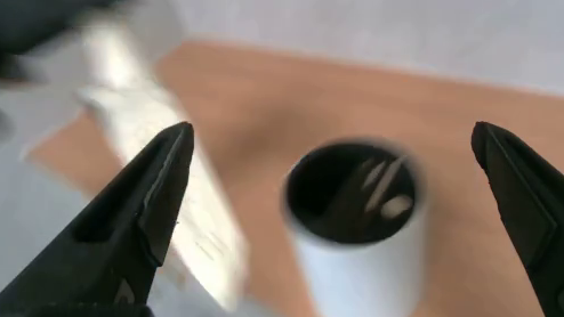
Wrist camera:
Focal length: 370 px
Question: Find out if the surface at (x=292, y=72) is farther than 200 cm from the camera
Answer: no

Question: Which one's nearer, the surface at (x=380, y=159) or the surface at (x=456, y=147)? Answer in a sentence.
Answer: Between the surface at (x=380, y=159) and the surface at (x=456, y=147), the lens is nearest to the surface at (x=380, y=159).

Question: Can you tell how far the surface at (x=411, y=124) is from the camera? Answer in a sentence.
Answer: Along the camera's viewing axis, the surface at (x=411, y=124) is 68.9 cm out.

